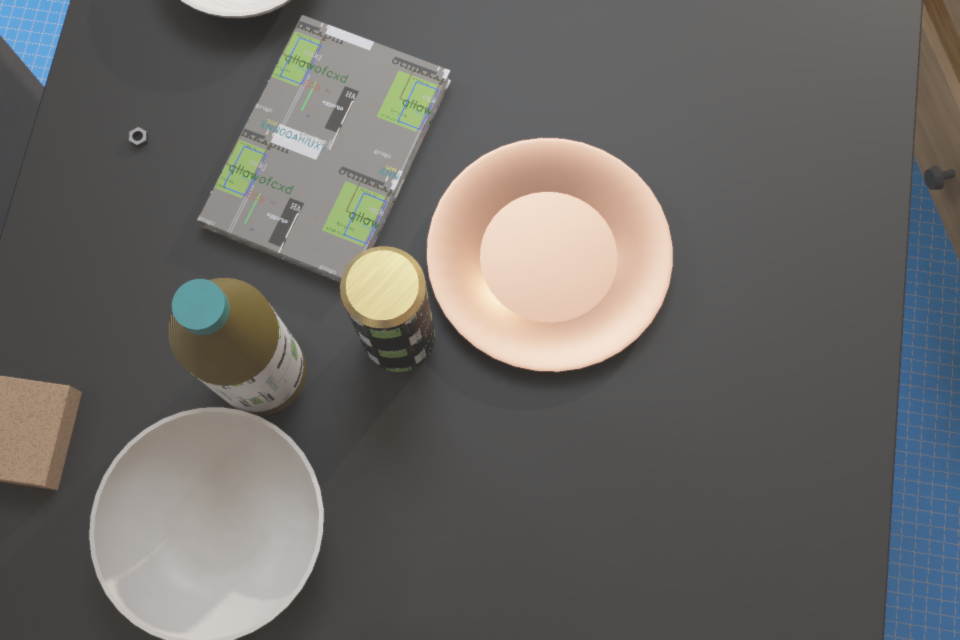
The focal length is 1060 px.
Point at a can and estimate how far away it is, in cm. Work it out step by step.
Location: (389, 307)
Endpoints: (354, 325), (427, 292)
Size in pixels = √((427 - 354)² + (325 - 292)²) = 80 px
True size ≈ 4.9 cm
Distance from the camera = focal length × true size / size in pixels = 1060 × 4.9 / 80 = 64.9 cm
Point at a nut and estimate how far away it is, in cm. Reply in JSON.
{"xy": [137, 133], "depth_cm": 82.5}
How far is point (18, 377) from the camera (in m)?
0.778
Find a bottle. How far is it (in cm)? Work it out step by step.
Location: (236, 345)
Endpoints: (200, 380), (272, 308)
Size in pixels = √((272 - 200)² + (380 - 308)²) = 102 px
True size ≈ 6.2 cm
Distance from the camera = focal length × true size / size in pixels = 1060 × 6.2 / 102 = 64.4 cm
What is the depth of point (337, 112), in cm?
81.3
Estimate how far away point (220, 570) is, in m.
0.737
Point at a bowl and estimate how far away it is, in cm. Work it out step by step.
Location: (206, 525)
Endpoints: (90, 523), (322, 523)
Size in pixels = 322 - 90 = 232 px
True size ≈ 15.3 cm
Distance from the camera = focal length × true size / size in pixels = 1060 × 15.3 / 232 = 69.9 cm
